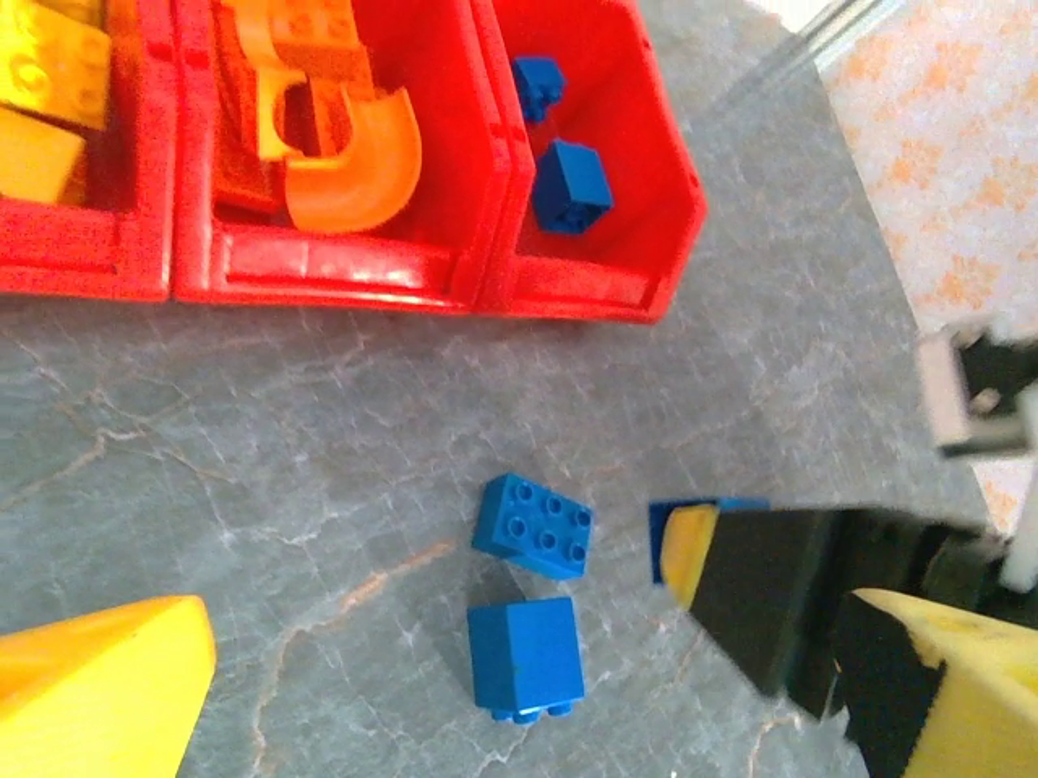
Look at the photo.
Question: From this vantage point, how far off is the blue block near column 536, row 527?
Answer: 10.8 in

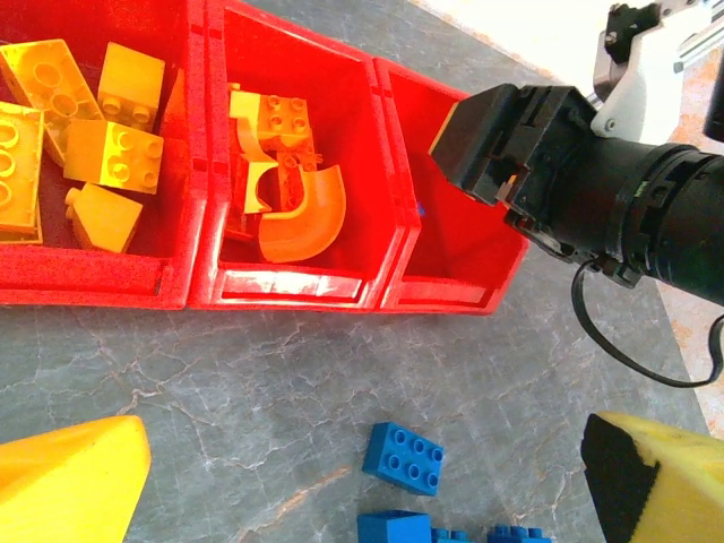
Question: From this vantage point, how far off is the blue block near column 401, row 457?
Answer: 11.2 in

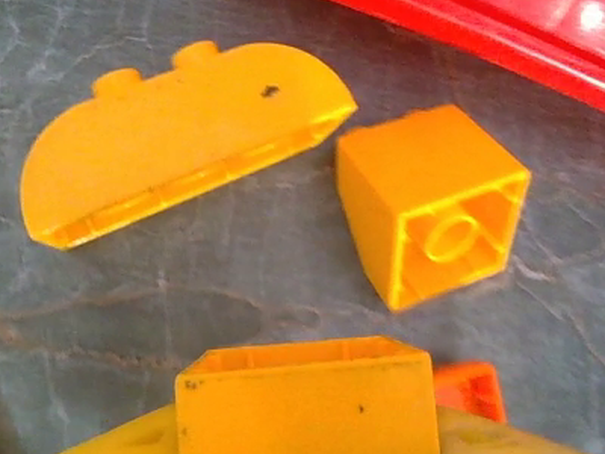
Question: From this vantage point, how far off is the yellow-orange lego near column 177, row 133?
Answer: 4.2 in

